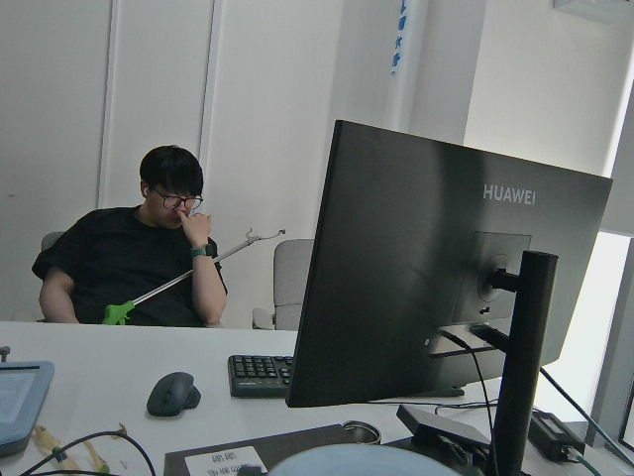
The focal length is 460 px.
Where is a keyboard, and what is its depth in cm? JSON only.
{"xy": [256, 376], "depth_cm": 82.1}
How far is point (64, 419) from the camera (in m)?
0.650
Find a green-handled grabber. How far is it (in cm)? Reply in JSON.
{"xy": [115, 311], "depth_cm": 123.8}
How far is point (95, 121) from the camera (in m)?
2.033
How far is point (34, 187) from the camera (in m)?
2.013
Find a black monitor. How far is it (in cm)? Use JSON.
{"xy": [423, 215], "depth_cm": 51.8}
